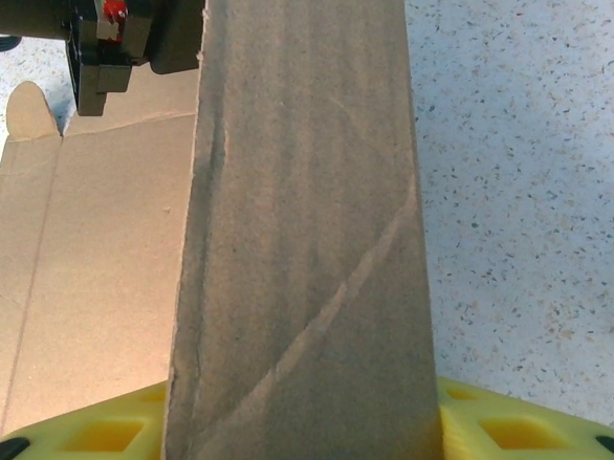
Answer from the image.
**The surface at x=20, y=340 vs the surface at x=370, y=95, which is nearer the lens?**
surface at x=370, y=95

**The surface at x=72, y=242 is how far from the surface at x=20, y=340 (cm)? Digits only.**
7.3

**Find the distance between the surface at x=609, y=369 and the camera. (in cm) Digits only.**
19.4

**How far away from the viewer does the surface at x=72, y=242 sit (cm)? Digits only.**
28.8

**depth from camera for the surface at x=202, y=202
(in cm) Digits only.**
7.0

**How far is the surface at x=370, y=95 from the surface at x=611, y=221 (cm)? Digits only.**
19.7

**Compute the depth of the surface at x=136, y=133 in camera coordinates. (in cm) Digits only.**
30.9

**How much distance lies between the surface at x=609, y=369 and the surface at x=202, y=202, point to point (cm)? Digits only.**
21.6

